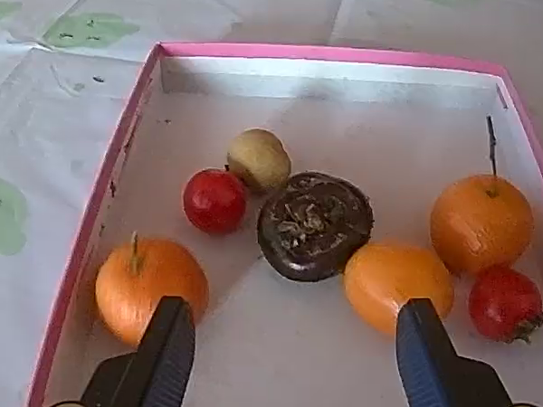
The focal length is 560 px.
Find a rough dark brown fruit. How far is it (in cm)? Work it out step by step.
Position in the image: (314, 221)
Edges: (272, 266), (353, 185)
Size in pixels = √((353 - 272)² + (266 - 185)²) = 115 px
Real size ≈ 4.4 cm
Depth = focal length × real size / size in pixels = 560 × 4.4 / 115 = 21.4 cm
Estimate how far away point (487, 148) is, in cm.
27.3
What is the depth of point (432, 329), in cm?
10.1
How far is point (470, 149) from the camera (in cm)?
27.2
